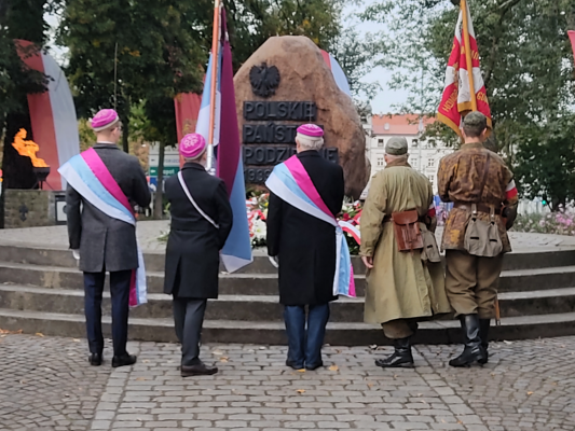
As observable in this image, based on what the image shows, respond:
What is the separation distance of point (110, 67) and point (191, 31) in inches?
164

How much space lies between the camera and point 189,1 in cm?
2160

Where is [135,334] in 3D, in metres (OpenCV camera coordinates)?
(-1.34, 1.05, 7.79)

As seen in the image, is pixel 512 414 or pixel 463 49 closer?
pixel 512 414

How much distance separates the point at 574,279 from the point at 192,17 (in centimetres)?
1689

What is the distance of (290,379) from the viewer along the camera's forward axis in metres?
6.33

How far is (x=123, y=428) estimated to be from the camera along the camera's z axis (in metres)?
5.03

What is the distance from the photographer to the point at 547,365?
6.93 m

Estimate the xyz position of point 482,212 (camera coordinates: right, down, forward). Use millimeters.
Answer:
(1493, -21, 6895)

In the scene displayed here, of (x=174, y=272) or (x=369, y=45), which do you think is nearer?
(x=174, y=272)

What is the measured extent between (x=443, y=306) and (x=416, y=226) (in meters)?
0.70

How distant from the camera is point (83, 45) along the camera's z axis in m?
20.4

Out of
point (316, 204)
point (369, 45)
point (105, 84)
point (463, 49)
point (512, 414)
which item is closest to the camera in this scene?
point (512, 414)

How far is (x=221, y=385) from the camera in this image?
6.12 meters

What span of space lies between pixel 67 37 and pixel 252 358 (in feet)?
49.8

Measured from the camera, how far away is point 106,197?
6.67 m

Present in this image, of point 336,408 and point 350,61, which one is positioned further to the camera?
point 350,61

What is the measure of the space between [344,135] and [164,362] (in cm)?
510

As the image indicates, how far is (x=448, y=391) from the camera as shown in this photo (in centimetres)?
603

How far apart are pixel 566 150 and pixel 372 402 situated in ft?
97.0

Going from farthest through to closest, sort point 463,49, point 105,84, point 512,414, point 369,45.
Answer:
point 369,45 → point 105,84 → point 463,49 → point 512,414

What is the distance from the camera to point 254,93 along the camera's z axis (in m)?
11.4

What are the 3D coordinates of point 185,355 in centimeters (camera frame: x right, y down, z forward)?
(-74, 101, 643)
